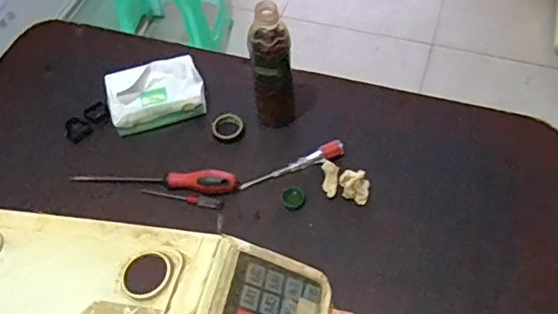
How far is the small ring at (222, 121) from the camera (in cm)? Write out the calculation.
Endpoints: (211, 126), (244, 126)
Real size ~ 5.1 cm
Size in the image = 244 - 211 = 33 px
Focal length ~ 520 px
Depth = focal length * real size / size in the image = 520 * 5.1 / 33 = 80.4 cm
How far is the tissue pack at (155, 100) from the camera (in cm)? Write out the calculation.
Endpoints: (108, 108), (203, 81)
Real size ~ 15.7 cm
Size in the image = sqrt((203 - 108)**2 + (108 - 81)**2) = 99 px
Depth = focal length * real size / size in the image = 520 * 15.7 / 99 = 82.5 cm
